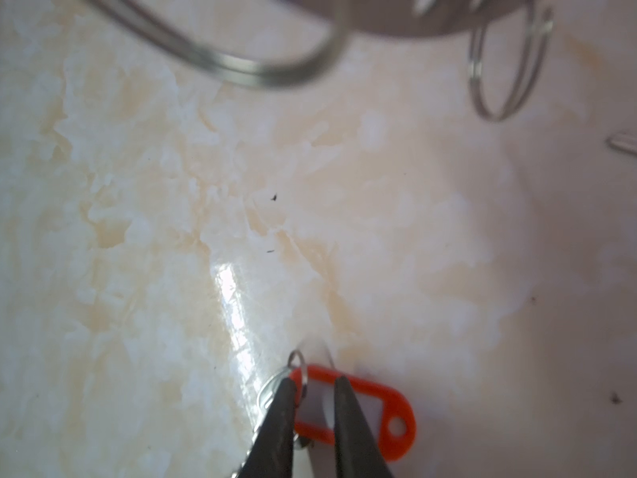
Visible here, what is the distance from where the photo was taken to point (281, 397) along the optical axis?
0.081 m

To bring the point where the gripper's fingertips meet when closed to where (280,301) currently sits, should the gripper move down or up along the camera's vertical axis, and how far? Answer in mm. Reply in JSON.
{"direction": "up", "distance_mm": 27}

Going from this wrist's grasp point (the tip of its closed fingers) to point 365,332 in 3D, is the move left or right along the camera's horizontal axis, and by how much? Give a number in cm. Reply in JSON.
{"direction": "right", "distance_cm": 2.1}

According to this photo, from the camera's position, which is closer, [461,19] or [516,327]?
[516,327]

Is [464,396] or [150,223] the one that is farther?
[150,223]

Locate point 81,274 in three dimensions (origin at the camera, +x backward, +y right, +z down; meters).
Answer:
(-0.130, -0.118, 0.017)

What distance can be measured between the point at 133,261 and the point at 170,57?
105mm

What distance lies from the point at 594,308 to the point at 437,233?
0.177 ft

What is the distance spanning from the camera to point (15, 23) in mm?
176

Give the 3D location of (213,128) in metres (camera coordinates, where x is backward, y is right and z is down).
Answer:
(-0.132, -0.052, -0.051)

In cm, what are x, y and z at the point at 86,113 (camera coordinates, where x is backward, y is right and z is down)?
(-14.9, -13.2, -6.7)

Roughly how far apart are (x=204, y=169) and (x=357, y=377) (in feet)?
0.359

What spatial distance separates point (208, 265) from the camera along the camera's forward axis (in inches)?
4.68

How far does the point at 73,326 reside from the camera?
0.126 meters

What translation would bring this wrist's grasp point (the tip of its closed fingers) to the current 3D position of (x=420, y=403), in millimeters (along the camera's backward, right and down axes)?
(-1, 39, 3)

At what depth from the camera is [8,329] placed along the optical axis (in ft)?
0.434

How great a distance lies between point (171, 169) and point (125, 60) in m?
0.076

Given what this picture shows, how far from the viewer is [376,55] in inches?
4.84

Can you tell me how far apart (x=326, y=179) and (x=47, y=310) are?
150 millimetres

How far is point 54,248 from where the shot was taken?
0.447 ft

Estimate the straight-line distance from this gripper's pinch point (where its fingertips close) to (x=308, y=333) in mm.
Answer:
20

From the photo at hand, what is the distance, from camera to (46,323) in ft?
0.423

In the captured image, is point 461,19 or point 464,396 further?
point 461,19

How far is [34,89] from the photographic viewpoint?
0.528ft

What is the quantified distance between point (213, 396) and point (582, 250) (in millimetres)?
146
